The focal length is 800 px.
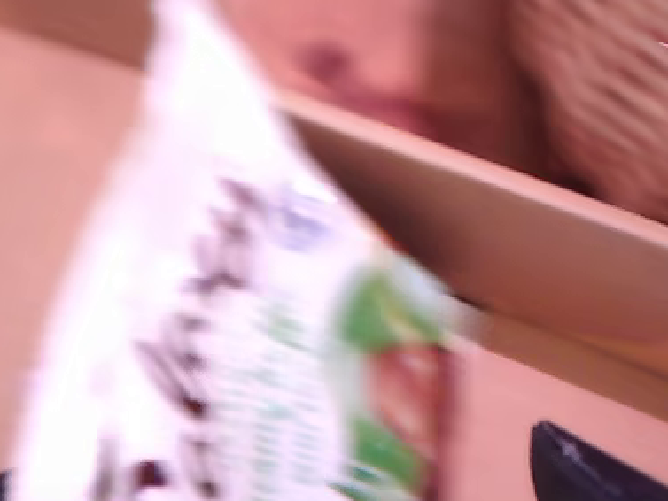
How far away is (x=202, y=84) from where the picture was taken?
5.41 inches

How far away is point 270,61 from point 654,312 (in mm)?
142

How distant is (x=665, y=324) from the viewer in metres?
0.193

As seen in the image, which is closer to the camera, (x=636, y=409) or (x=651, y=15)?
(x=651, y=15)

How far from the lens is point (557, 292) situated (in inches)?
7.84

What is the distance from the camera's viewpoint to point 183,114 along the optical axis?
135mm

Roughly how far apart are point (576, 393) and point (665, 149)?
0.073 metres

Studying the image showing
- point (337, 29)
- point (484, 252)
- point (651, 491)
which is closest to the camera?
point (651, 491)

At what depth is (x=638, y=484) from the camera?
108 mm

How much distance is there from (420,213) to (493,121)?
79 millimetres

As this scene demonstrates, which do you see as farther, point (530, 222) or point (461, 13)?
point (461, 13)

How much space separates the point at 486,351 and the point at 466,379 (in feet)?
0.033

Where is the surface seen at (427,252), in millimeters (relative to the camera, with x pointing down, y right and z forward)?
(0, 24, 204)

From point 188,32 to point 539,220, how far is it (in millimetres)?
83

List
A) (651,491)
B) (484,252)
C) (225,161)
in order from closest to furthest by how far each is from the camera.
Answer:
1. (651,491)
2. (225,161)
3. (484,252)

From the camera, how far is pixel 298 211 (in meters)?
0.160

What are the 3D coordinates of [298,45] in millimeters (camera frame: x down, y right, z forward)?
(-68, -12, 267)

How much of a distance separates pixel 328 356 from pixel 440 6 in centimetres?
15.7

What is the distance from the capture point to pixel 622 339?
0.209 metres

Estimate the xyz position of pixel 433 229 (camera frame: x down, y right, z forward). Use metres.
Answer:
(-0.005, 0.023, 0.193)

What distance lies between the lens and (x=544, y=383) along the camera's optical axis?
226mm

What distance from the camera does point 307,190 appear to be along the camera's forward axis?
16.1 centimetres

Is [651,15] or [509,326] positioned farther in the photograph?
[509,326]
